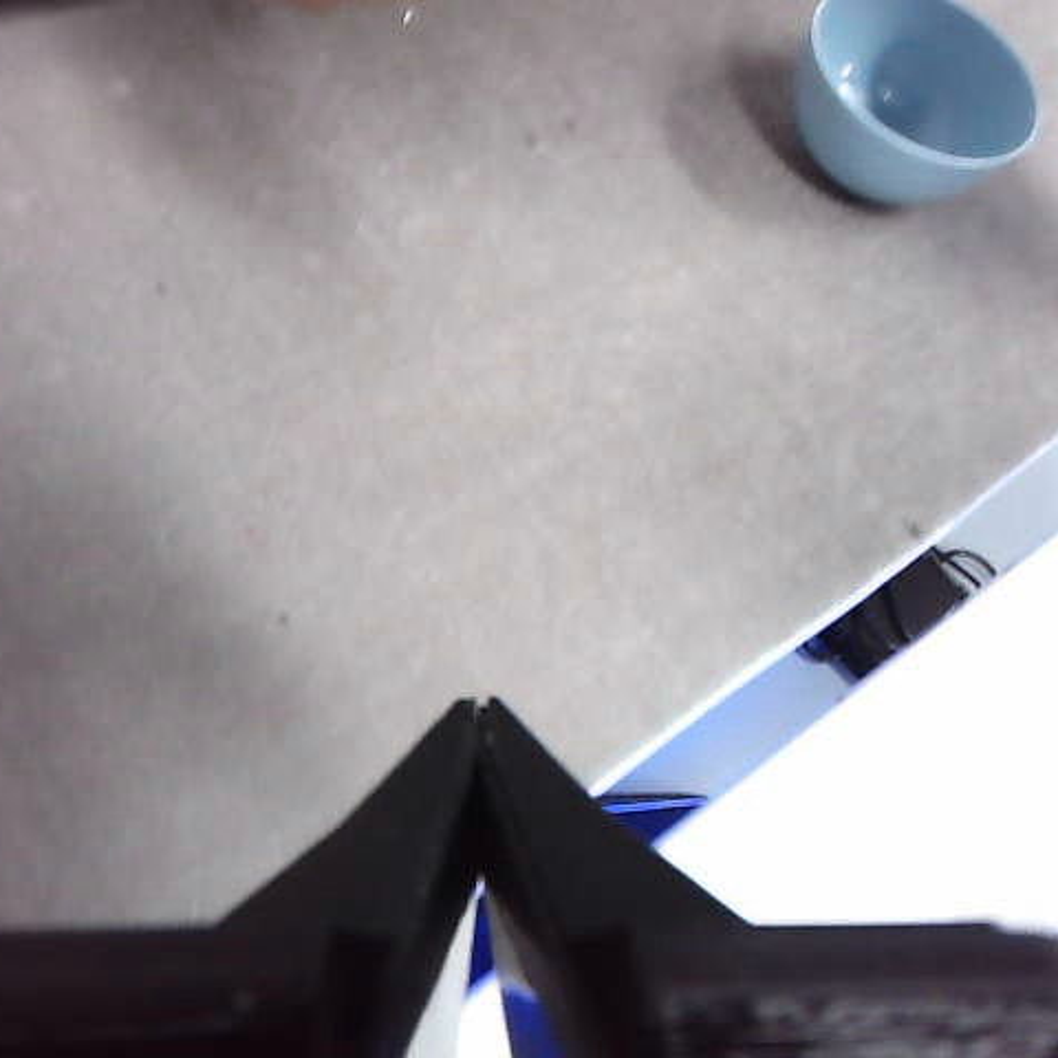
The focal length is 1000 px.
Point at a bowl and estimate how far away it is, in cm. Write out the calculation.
Position in the image: (918, 100)
Edges: (796, 102), (1037, 102)
Size in pixels = 1037 − 796 = 241 px
Physical size ≈ 11.4 cm
Depth = focal length × physical size ÷ size in pixels = 1000 × 11.4 ÷ 241 = 47.3 cm
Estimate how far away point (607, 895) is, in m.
0.082
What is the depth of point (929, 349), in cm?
47.9
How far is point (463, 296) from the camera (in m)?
0.432
